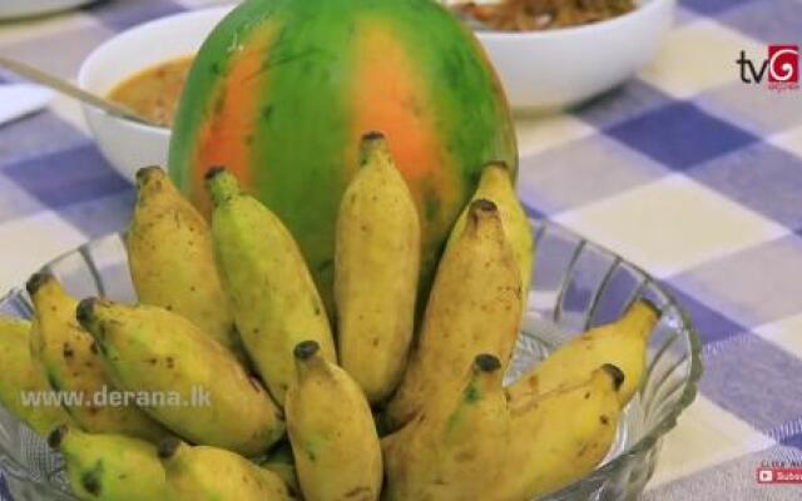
> Let me know whether the spot at pixel (534,93) is farther from the camera than 270 cm.
a: Yes b: No
b
> Estimate depth: the banana with brown spot at pixel (182,376).
a: 146 cm b: 94 cm
b
> Which has the larger depth value, the ripe banana at pixel (375,271) or the white bowl with food at pixel (143,85)?
a: the ripe banana b: the white bowl with food
b
> Tell me how far into the scene the spot at pixel (755,158) sits, measured from the camera.
a: 288 cm b: 572 cm c: 1135 cm d: 145 cm
d
